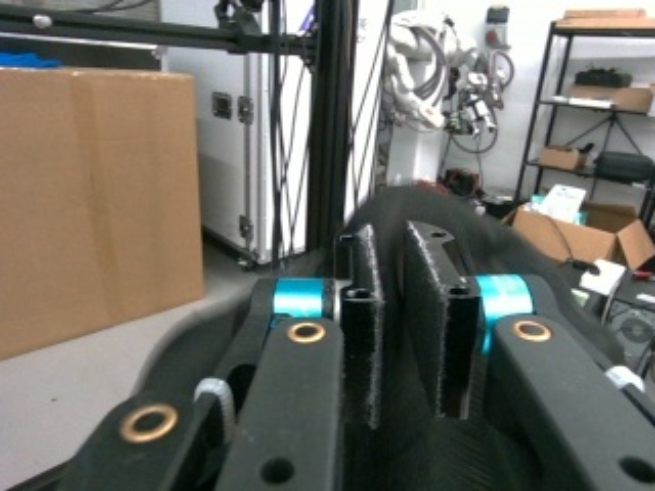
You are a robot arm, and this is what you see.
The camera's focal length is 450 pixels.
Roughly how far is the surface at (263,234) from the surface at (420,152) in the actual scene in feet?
4.2
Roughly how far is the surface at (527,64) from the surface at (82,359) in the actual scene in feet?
9.4
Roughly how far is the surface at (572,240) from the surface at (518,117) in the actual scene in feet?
3.7
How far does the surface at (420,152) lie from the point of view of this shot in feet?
8.9
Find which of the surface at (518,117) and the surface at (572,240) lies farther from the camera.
surface at (518,117)
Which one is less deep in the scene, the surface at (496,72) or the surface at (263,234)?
surface at (263,234)
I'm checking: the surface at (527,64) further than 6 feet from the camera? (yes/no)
Yes.
